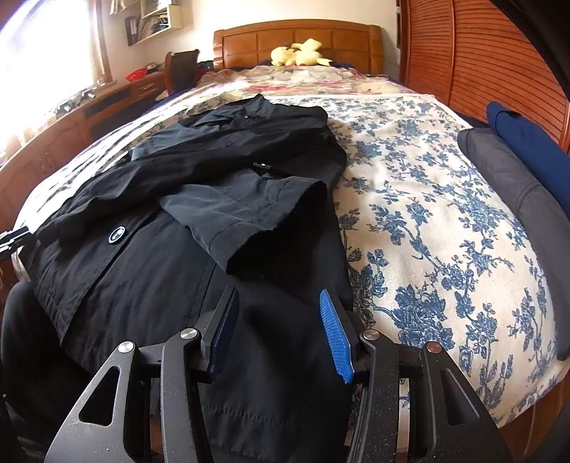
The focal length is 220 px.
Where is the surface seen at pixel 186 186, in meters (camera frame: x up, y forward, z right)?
(0.058, 0.232, -0.107)

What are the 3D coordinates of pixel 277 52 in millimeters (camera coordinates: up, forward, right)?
(1401, 1240, -14)

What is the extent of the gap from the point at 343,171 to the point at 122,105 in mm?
1755

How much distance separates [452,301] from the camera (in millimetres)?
118

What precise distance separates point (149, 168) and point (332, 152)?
25.3cm

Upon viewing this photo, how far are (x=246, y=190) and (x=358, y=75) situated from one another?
1.565 m

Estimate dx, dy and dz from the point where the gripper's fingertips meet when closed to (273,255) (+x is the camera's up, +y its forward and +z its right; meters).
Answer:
(0.023, 0.021, -0.005)

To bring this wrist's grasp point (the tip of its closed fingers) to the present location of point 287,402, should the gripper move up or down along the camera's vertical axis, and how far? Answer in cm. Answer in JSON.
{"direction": "down", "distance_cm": 4.6}

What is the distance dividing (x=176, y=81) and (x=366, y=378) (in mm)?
1697

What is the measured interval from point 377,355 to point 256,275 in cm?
9.4

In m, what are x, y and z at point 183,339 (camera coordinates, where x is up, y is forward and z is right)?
(-0.039, 0.071, -0.036)

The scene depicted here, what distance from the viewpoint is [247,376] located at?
0.098 metres

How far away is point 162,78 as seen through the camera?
140.9cm

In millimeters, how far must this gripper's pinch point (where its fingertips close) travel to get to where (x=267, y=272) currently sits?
21

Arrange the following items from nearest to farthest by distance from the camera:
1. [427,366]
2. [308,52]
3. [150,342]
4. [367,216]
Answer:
[427,366] → [150,342] → [367,216] → [308,52]

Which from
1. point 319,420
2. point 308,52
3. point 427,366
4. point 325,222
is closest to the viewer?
point 427,366

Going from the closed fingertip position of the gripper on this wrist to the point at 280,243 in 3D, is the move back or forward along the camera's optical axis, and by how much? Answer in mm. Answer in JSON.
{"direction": "forward", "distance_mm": 26}

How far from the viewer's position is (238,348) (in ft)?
0.361

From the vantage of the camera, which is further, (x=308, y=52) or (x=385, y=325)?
(x=308, y=52)

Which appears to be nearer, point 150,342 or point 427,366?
point 427,366

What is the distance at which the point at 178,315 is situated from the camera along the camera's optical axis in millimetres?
127

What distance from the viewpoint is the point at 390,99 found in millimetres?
550

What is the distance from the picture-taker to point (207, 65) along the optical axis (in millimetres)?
1455

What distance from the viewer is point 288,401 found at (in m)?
0.086

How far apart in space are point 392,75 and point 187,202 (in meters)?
2.051

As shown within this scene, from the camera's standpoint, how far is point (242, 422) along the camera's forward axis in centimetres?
7.9
